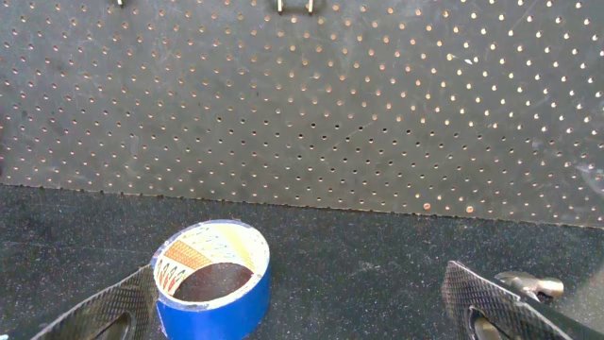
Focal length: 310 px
the tape roll seen at (x=219, y=241) sideways correction (meters) = 0.072 to the left
finger-to-pegboard seen at (x=389, y=105) gap (meters) = 0.257
the tape roll seen at (x=219, y=241) forward offset from the fingertips along the tool axis (meters) = 0.132
